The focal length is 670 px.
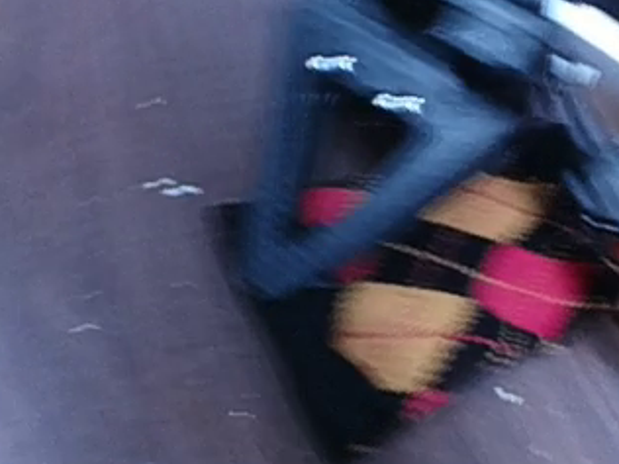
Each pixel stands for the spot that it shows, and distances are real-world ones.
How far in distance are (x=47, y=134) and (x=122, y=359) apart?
0.237ft

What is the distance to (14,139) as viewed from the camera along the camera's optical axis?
7.36 inches

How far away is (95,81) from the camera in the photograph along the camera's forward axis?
205 mm

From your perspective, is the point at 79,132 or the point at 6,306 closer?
the point at 6,306

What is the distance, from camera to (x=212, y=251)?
19.5 cm

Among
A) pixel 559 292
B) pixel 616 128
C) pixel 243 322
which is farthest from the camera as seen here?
pixel 559 292

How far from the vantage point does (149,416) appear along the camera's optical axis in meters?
0.17

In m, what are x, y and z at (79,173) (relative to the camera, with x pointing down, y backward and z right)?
(-0.017, -0.190, -0.069)

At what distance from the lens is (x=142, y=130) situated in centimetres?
20.3

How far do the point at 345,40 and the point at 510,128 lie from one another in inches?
1.85

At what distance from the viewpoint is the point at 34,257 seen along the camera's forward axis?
0.18 m

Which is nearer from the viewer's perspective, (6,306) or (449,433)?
(6,306)

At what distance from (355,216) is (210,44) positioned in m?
0.10

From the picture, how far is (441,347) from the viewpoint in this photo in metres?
0.19

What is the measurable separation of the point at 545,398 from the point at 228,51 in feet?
0.54

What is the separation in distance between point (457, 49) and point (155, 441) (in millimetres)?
125

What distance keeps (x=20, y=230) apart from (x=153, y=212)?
0.04m

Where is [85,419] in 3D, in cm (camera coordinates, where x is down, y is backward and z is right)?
(4.9, -16.3, -5.9)

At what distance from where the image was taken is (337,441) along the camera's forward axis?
180mm

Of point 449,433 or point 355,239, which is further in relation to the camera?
point 449,433

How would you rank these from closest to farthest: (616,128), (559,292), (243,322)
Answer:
1. (616,128)
2. (243,322)
3. (559,292)

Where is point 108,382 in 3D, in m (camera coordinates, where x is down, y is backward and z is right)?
(0.040, -0.169, -0.054)

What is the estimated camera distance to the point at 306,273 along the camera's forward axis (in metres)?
0.18
